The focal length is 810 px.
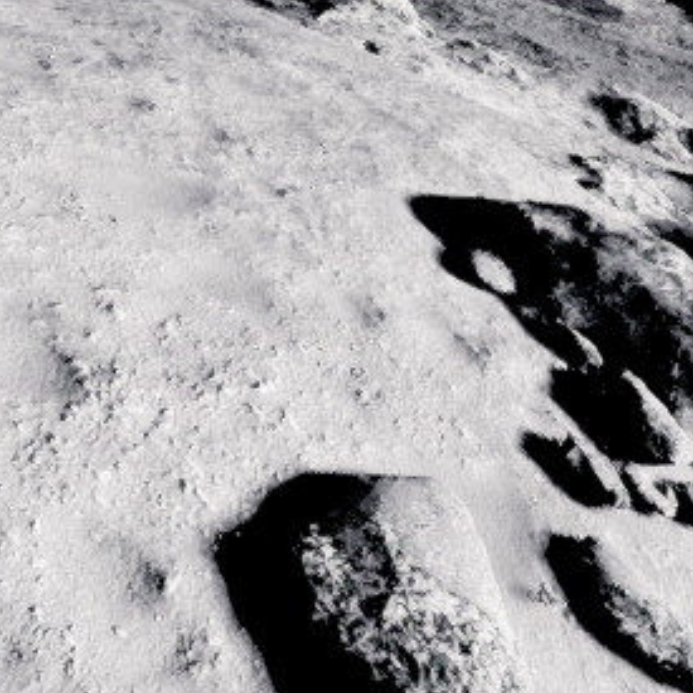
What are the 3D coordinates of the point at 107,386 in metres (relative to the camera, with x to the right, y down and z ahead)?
(-1.41, 0.23, 4.57)

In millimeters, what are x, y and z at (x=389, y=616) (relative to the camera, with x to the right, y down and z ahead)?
(177, 1260, 3904)

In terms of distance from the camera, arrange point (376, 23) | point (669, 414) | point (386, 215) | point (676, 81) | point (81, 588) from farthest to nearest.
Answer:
1. point (676, 81)
2. point (376, 23)
3. point (386, 215)
4. point (669, 414)
5. point (81, 588)

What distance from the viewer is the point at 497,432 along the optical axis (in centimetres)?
665

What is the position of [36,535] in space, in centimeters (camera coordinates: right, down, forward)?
(-141, 85, 352)

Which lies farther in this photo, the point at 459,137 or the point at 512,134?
the point at 512,134

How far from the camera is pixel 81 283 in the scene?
5298 millimetres

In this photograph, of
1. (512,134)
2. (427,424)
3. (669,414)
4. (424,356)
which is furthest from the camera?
(512,134)

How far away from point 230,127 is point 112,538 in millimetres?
7344

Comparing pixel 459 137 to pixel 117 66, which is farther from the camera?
pixel 459 137

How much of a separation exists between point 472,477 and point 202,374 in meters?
2.07

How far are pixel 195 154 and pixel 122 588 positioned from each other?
5965mm

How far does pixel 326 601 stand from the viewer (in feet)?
12.7

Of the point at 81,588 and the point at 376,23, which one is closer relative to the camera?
the point at 81,588

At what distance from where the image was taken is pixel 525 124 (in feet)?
90.3

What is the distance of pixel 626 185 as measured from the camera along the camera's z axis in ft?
73.3

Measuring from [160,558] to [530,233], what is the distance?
25.1 feet

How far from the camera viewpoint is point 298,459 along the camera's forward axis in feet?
16.3

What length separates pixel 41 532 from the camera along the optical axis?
3.54m

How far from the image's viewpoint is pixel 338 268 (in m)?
7.74

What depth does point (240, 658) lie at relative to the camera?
3.61m

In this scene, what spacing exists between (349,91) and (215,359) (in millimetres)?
12368

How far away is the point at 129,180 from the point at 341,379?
9.38ft
